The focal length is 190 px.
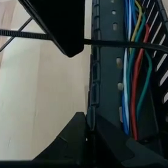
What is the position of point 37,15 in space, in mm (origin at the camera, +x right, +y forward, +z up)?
(-25, 103, 37)

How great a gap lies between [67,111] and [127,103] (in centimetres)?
5.3

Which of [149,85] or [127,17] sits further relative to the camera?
[127,17]

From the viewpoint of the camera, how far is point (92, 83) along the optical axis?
0.12 meters

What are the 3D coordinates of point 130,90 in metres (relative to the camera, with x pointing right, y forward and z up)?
(0.038, 0.164, -0.005)

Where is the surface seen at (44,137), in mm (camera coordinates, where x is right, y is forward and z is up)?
(-34, 164, -46)

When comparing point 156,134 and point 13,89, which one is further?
point 13,89

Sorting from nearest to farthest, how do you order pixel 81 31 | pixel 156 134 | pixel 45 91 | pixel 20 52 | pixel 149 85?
pixel 81 31 < pixel 156 134 < pixel 149 85 < pixel 45 91 < pixel 20 52

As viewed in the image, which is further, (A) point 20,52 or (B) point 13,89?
(A) point 20,52

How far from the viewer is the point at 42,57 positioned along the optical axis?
0.22 m

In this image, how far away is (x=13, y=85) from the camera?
7.86 inches

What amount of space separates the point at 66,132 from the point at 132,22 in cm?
16.3

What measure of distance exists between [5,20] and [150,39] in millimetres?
199

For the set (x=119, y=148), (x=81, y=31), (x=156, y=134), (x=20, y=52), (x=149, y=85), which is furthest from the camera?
(x=20, y=52)

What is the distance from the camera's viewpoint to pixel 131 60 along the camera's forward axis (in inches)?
6.90

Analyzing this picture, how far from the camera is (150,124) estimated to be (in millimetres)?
152

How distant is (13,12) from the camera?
0.907 ft

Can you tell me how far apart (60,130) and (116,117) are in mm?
49

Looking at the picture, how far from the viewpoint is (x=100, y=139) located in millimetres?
78

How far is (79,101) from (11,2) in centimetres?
21.3

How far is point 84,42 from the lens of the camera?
4.96 inches

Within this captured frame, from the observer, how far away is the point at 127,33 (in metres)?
0.20

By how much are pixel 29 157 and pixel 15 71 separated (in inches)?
3.85
